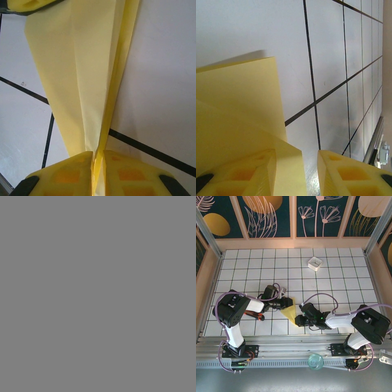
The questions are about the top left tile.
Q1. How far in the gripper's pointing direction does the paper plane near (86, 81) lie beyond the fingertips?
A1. 2.7 cm.

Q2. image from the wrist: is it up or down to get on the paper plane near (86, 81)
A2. Up.

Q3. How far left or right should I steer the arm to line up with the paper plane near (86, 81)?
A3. 0.7 cm to the left.

